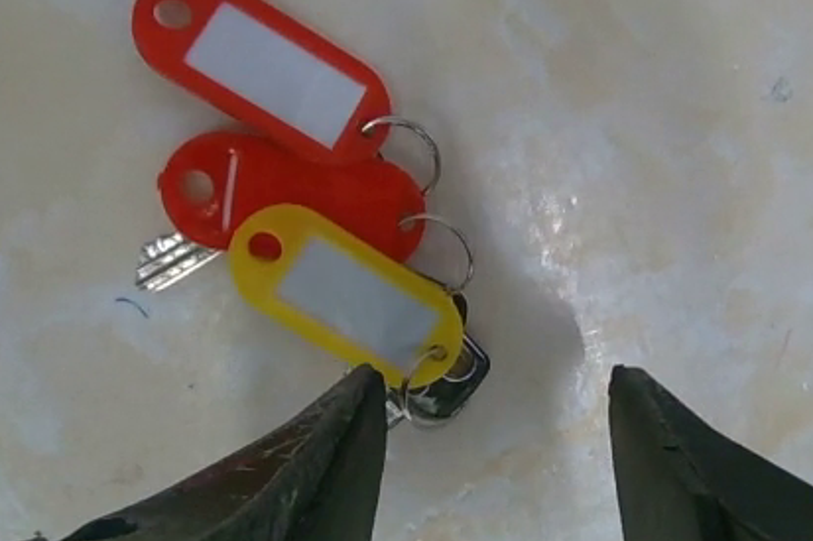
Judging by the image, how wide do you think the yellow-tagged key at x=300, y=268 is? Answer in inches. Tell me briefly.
To grasp the yellow-tagged key at x=300, y=268, the gripper must open about 0.8 inches.
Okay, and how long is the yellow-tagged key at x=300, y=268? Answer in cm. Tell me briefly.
Along its longest axis, the yellow-tagged key at x=300, y=268 measures 4.9 centimetres.
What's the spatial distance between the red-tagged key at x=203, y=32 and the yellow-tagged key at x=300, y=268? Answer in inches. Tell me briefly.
From the red-tagged key at x=203, y=32 to the yellow-tagged key at x=300, y=268 it is 1.8 inches.
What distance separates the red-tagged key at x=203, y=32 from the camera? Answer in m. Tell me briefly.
Measured from the camera, the red-tagged key at x=203, y=32 is 0.137 metres away.
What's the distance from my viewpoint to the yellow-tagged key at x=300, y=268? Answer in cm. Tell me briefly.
The yellow-tagged key at x=300, y=268 lies at roughly 14.7 centimetres from the camera.
